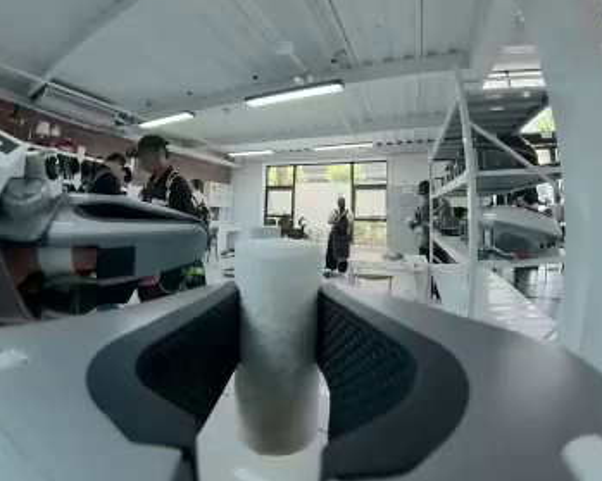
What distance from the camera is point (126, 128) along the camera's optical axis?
3.775m

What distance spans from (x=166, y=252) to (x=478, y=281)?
102.78 inches

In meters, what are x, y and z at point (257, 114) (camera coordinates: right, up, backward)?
(-0.723, 2.064, -3.924)

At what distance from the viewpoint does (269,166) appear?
17.267 ft

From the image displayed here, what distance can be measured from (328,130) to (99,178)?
3.647 meters

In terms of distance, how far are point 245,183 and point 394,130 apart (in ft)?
10.561

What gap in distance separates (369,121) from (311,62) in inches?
81.15

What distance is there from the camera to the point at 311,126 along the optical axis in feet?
14.580

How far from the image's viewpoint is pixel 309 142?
181.13 inches

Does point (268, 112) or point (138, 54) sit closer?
point (138, 54)

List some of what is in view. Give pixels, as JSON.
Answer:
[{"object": "cylinder", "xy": [280, 333]}]

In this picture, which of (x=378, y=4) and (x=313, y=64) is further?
(x=313, y=64)

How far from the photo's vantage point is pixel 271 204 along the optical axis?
213.69 inches

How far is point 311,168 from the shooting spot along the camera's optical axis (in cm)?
515.0

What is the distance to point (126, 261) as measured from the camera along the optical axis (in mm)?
141

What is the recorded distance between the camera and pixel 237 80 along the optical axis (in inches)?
107.19

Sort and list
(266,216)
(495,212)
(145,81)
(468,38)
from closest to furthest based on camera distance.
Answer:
(495,212), (468,38), (145,81), (266,216)

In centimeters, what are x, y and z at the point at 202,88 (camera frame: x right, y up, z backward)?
(-135.3, 199.1, -295.1)
